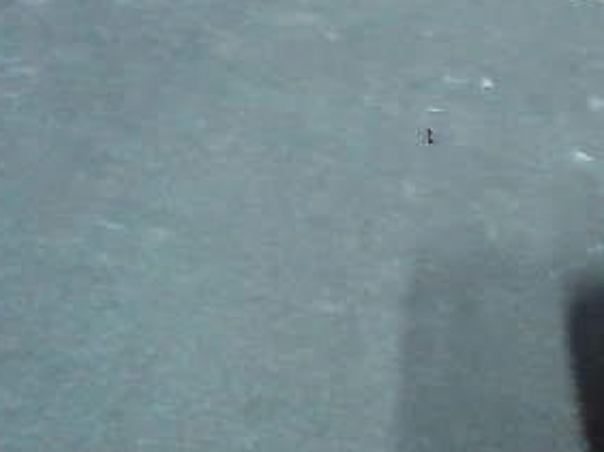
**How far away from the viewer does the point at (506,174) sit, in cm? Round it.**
46 cm

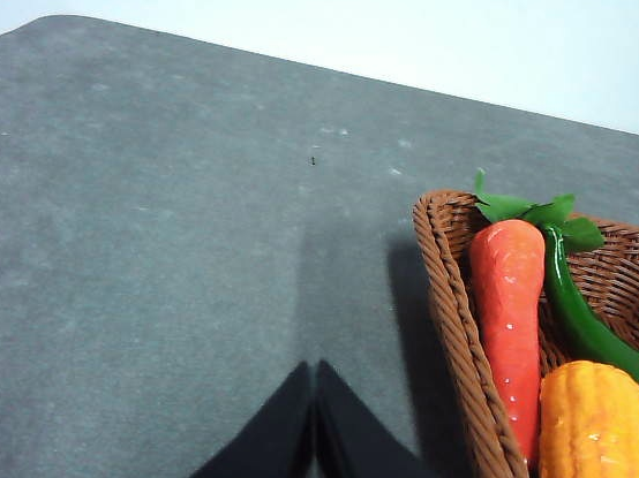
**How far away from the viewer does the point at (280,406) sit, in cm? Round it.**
10 cm

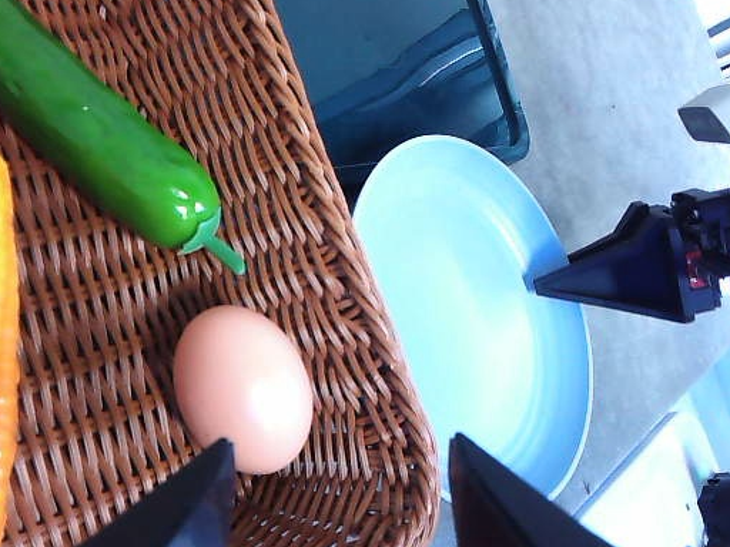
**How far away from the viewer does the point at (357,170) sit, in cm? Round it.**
34 cm

